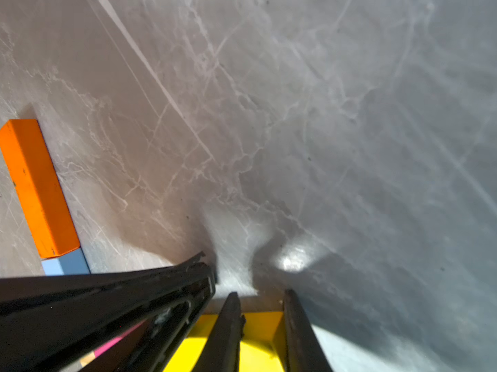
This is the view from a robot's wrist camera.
how do i move the hand so it points straight at the yellow block at x=262, y=350, left/right and up/down
[centimetres] -> Left: 0.1 cm; down: 1.0 cm
Say the depth of the yellow block at x=262, y=350. [centimetres] -> 8.9 cm
